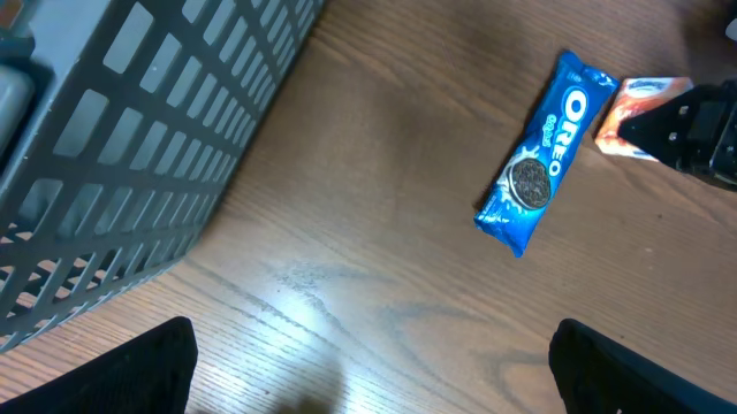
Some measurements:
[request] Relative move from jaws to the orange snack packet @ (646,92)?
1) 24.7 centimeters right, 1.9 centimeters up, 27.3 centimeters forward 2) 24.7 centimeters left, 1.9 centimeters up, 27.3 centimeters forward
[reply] 1) 24.7 centimeters right, 1.9 centimeters up, 27.3 centimeters forward
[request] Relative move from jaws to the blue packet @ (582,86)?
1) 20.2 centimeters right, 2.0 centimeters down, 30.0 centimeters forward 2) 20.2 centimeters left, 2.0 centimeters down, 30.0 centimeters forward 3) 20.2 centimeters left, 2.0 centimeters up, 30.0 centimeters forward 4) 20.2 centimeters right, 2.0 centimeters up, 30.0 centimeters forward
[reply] 4) 20.2 centimeters right, 2.0 centimeters up, 30.0 centimeters forward
